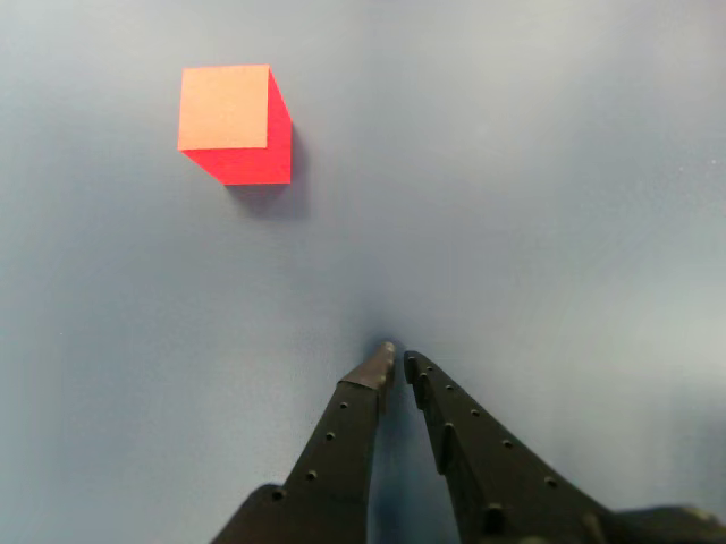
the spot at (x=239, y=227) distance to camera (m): 0.139
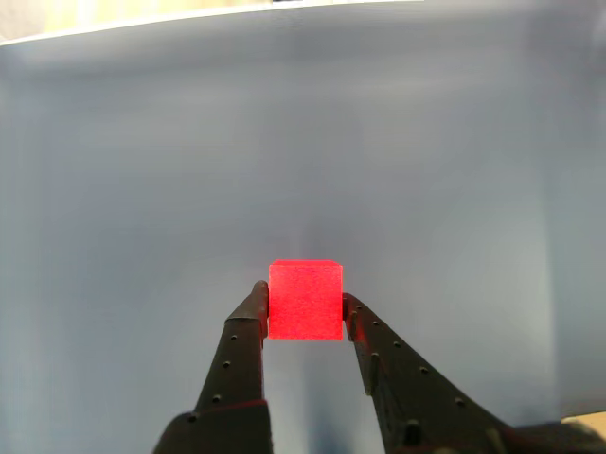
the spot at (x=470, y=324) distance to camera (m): 0.180
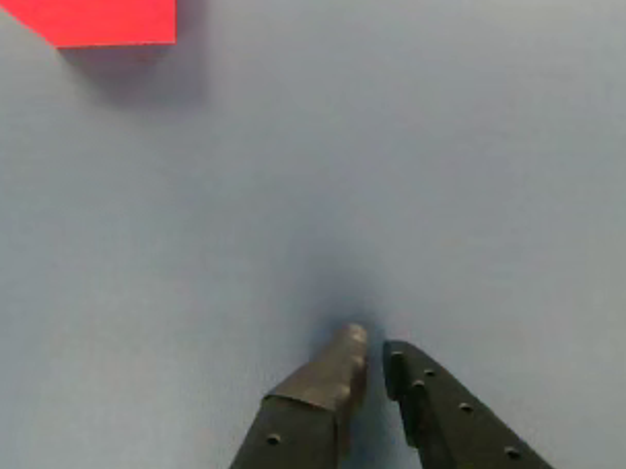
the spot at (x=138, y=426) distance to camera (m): 0.138
